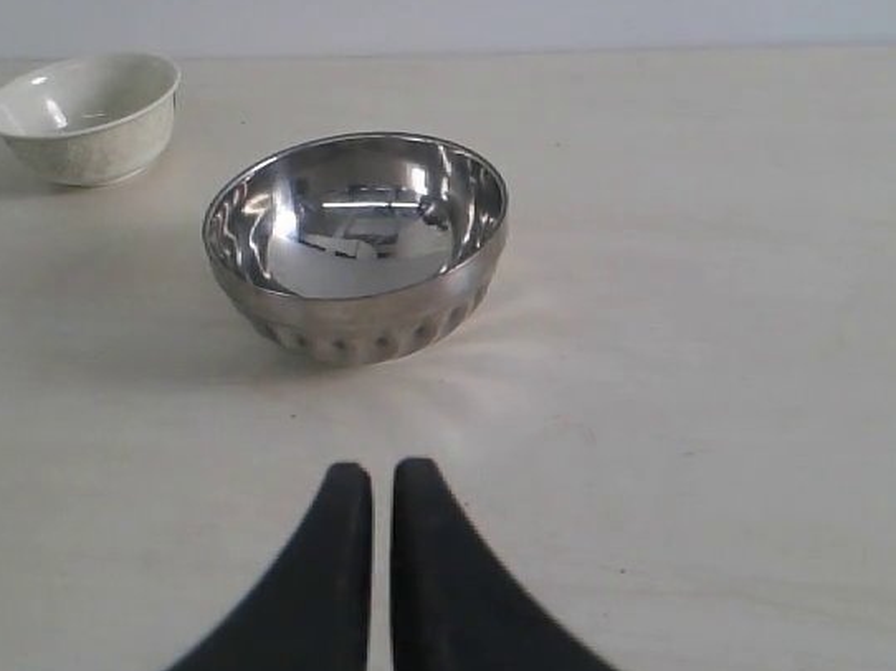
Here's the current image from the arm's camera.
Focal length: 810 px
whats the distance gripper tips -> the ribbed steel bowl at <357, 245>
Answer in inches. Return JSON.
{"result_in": 10.6}
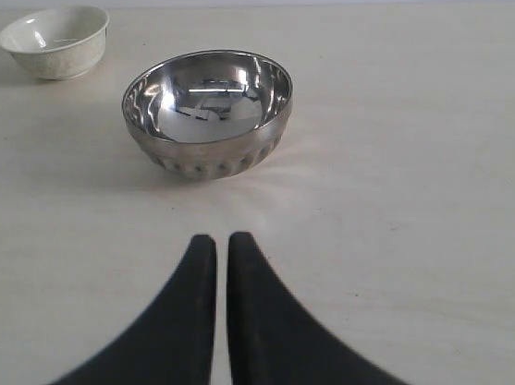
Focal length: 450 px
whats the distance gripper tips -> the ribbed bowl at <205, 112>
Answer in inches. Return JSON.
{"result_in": 10.6}
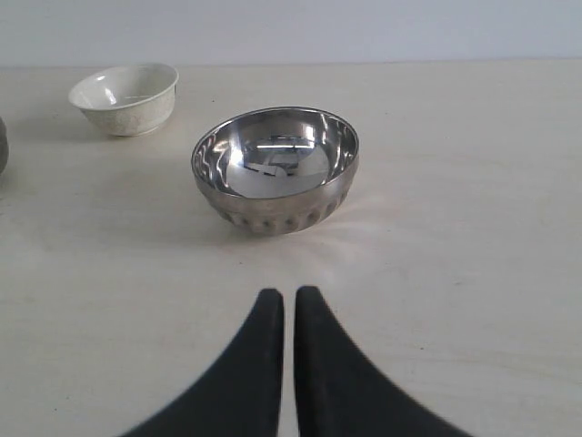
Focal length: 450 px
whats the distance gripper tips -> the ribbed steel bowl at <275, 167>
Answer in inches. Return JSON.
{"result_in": 10.6}
